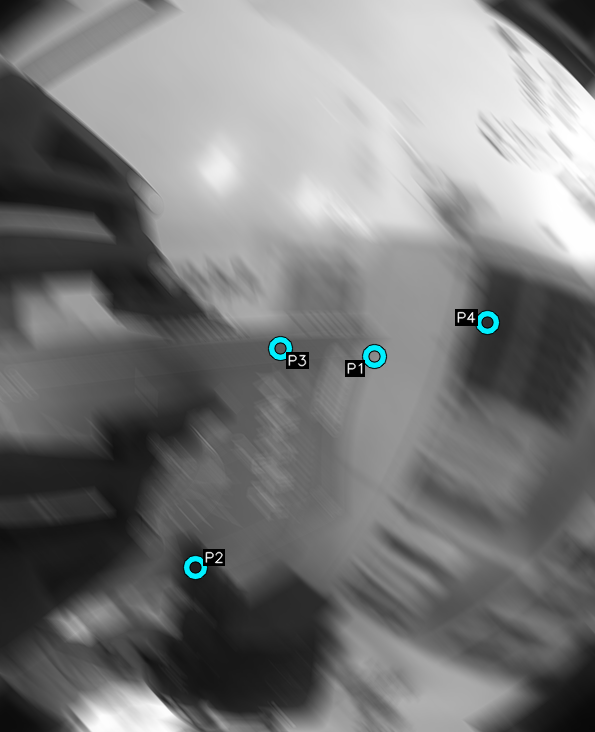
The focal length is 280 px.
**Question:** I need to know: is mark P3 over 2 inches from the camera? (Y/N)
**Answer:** Y

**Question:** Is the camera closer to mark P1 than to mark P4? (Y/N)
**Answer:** N

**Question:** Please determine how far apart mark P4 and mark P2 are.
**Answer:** 19.2 inches

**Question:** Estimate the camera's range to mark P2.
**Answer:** 5.2 inches

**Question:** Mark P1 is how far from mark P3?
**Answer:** 16.0 inches

